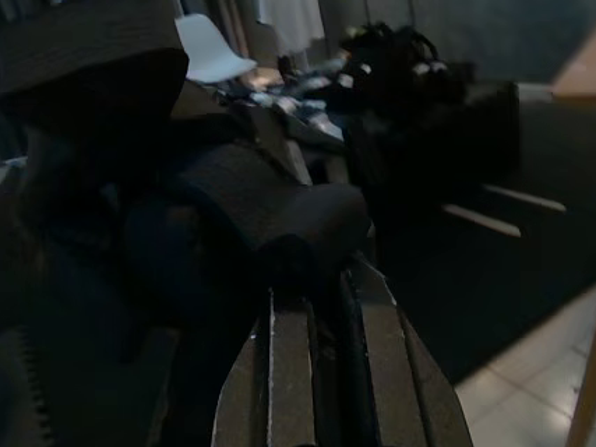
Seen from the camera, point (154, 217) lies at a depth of 12.1 centimetres.
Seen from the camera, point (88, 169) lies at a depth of 12.5 centimetres.
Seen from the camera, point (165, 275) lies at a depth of 11.9 centimetres.
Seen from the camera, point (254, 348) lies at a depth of 8.8 centimetres.
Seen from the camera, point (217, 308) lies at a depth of 11.5 centimetres.
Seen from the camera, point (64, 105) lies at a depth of 11.2 centimetres.
